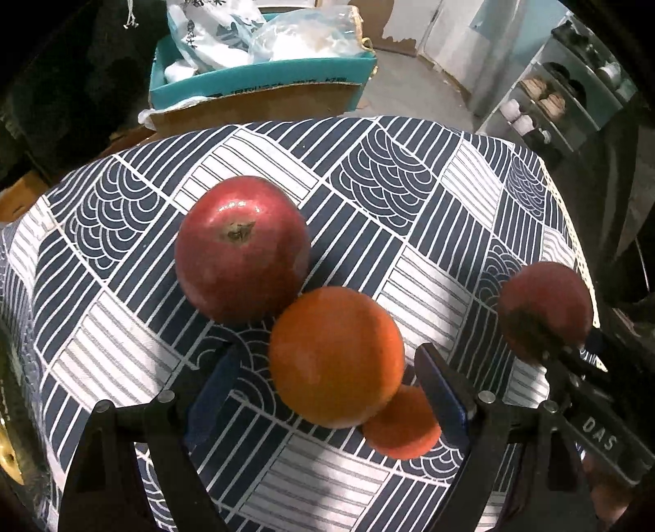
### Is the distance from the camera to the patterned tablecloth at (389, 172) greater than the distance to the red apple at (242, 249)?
yes

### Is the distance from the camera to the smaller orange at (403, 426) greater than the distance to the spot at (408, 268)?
no

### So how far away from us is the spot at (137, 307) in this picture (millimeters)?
120

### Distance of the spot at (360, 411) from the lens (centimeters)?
9.3

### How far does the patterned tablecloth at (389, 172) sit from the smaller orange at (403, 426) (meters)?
0.173

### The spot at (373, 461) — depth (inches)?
5.0

